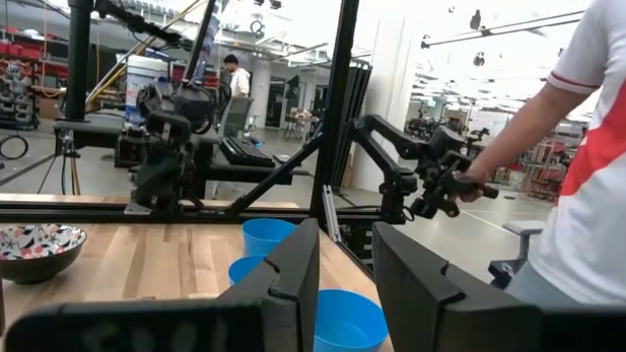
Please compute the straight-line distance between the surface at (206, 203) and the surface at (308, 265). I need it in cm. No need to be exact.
69 cm
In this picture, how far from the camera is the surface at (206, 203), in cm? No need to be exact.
73 cm
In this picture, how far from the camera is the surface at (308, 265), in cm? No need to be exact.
7 cm
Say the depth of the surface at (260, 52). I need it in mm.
4101 mm
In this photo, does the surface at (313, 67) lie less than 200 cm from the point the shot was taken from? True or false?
False
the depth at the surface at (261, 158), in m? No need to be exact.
0.86 m
